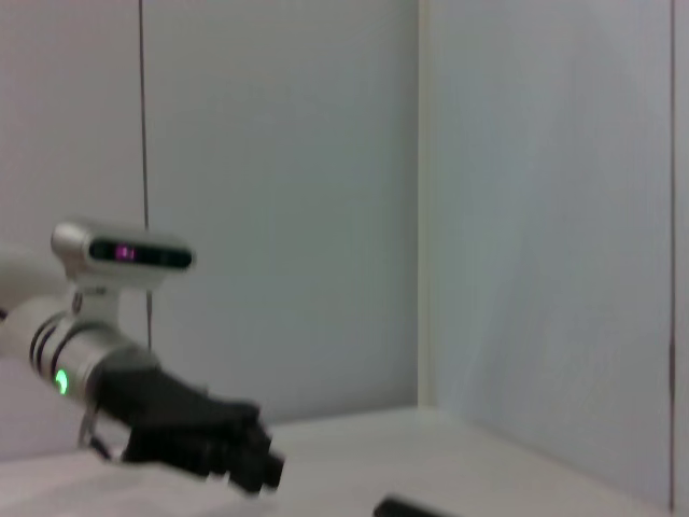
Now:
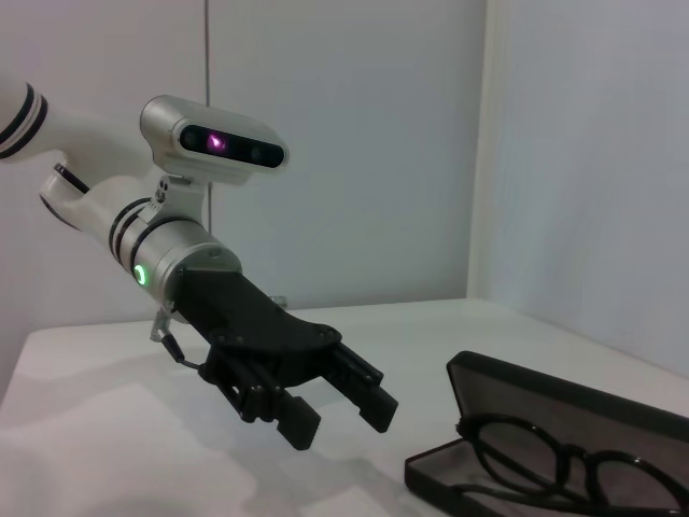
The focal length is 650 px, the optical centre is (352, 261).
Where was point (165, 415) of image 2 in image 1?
out of view
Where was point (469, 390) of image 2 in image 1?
out of view
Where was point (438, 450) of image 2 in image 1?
out of view
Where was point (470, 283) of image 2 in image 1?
[420, 389]
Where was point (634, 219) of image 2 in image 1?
[567, 334]
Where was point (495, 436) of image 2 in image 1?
out of view
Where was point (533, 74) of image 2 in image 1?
[468, 190]
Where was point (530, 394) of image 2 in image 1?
out of view
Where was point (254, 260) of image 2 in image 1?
[196, 374]
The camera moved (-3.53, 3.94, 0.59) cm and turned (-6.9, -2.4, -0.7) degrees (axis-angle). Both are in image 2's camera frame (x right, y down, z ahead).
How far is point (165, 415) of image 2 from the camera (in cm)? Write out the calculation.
Same point in image 1: out of view, so can't triangulate
Depth ≈ 51.1 cm
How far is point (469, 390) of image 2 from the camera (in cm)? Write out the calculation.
Same point in image 1: out of view, so can't triangulate
Depth ≈ 42.0 cm
